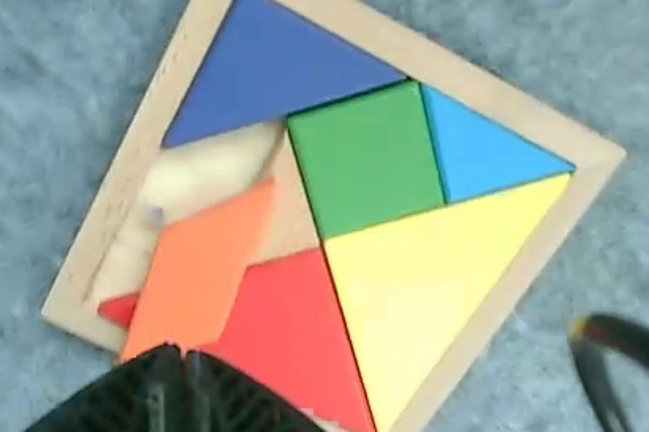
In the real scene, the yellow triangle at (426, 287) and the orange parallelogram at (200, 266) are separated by 6.5cm, point to point.
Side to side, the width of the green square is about 3.5cm.
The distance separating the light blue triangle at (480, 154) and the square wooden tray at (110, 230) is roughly 10.4cm.
